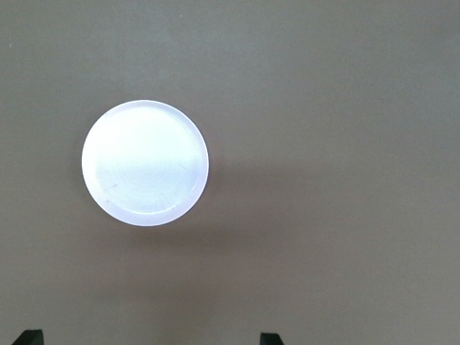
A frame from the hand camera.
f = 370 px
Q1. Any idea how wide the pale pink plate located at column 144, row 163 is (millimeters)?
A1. 187 mm.

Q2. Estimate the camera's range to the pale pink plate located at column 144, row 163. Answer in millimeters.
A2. 552 mm.

